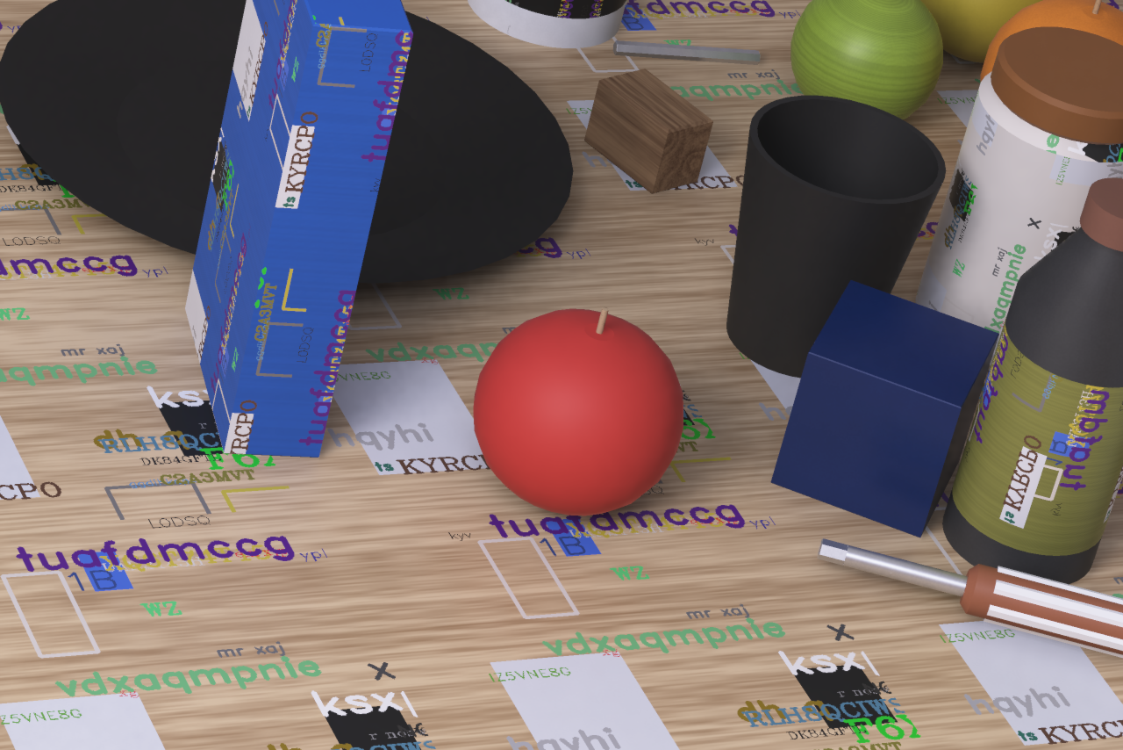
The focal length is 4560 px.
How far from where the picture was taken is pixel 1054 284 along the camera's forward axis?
1.66 meters

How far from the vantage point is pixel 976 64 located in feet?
6.71

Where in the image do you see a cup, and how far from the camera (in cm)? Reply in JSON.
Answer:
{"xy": [822, 218], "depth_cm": 174.5}

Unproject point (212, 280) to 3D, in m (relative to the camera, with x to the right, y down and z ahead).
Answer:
(-0.130, -0.035, 1.700)

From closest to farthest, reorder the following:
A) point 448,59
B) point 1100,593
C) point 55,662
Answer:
1. point 55,662
2. point 1100,593
3. point 448,59

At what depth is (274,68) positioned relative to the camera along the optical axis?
1623mm

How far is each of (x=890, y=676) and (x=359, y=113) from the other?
279mm

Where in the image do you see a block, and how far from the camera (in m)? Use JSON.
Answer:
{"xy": [884, 407], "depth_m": 1.698}

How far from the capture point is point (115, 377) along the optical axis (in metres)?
1.70

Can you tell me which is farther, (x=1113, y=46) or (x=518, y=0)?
(x=518, y=0)

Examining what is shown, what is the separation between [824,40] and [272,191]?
0.40 m

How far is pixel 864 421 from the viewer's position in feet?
5.59

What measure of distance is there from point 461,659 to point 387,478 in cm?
10.7

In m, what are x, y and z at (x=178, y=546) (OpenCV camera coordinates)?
(-0.136, 0.061, 1.616)

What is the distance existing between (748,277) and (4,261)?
11.37 inches

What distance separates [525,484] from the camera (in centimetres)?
165.5

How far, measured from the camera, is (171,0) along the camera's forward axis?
1.91 meters

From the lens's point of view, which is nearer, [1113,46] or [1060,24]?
[1113,46]

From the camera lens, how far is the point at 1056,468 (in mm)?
1680
